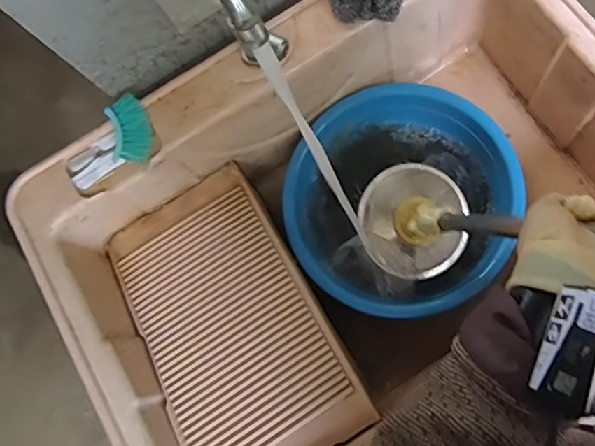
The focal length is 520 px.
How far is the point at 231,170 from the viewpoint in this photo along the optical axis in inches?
31.93

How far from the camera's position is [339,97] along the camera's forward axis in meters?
0.81

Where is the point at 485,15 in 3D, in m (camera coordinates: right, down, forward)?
(0.299, -0.330, 0.783)

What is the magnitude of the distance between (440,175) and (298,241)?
9.01 inches

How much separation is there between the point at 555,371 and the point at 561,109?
580 mm

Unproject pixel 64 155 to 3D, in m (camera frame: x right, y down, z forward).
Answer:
(-0.307, -0.093, 0.756)

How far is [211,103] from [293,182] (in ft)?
0.56

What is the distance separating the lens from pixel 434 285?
755 millimetres

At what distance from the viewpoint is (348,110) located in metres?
0.82

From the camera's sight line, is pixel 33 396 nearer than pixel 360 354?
No

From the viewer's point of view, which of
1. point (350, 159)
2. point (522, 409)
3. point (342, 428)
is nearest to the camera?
point (522, 409)

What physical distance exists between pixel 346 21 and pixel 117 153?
0.35 metres

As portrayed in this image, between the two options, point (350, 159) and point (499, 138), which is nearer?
point (499, 138)

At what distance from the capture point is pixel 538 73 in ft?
2.49

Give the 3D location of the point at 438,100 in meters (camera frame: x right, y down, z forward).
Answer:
(0.217, -0.187, 0.767)

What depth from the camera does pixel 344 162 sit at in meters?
0.85

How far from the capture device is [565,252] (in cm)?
33.0

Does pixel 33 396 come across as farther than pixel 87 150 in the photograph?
Yes

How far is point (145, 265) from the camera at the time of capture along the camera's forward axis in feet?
2.67

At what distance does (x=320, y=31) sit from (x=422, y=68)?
0.26 meters

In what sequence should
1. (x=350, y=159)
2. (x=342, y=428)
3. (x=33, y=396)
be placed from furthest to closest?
(x=33, y=396)
(x=350, y=159)
(x=342, y=428)

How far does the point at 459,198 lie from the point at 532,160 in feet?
0.69

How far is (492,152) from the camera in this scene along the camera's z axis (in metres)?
0.76
